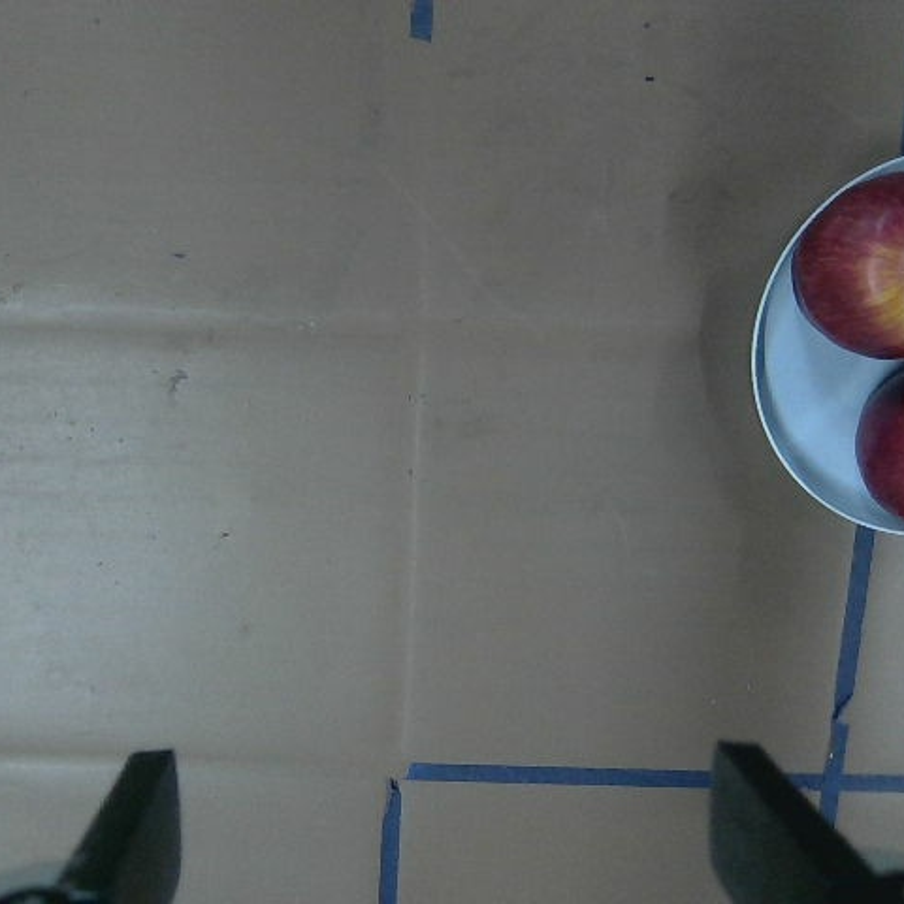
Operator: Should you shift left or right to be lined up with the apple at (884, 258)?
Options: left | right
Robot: right
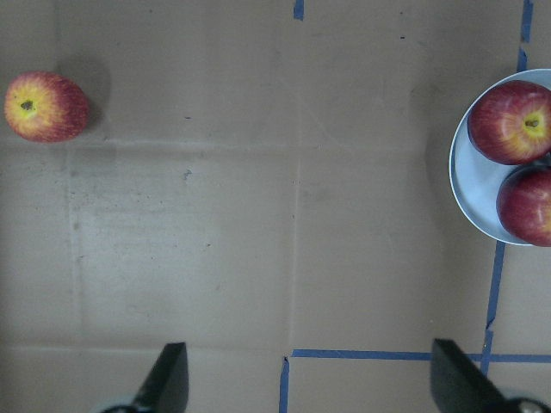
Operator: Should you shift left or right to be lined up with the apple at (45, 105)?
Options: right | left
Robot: left
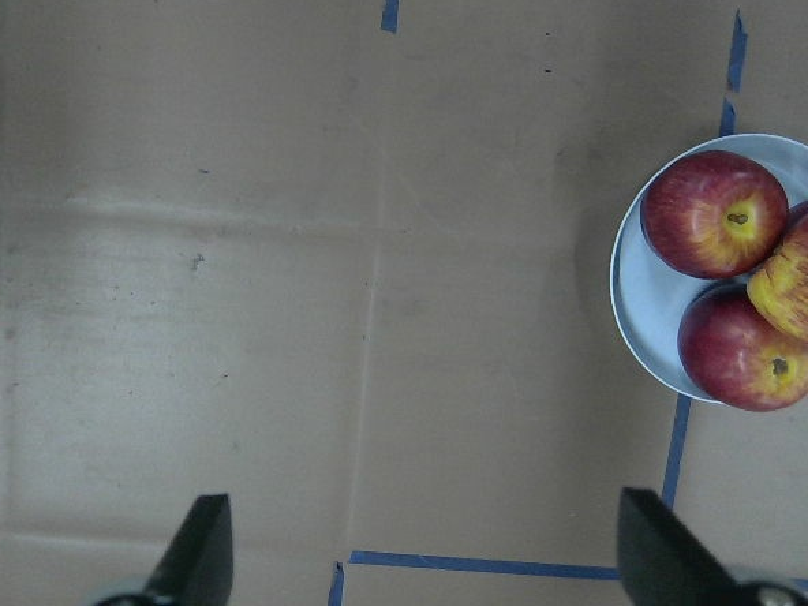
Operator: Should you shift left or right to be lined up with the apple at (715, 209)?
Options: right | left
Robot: right
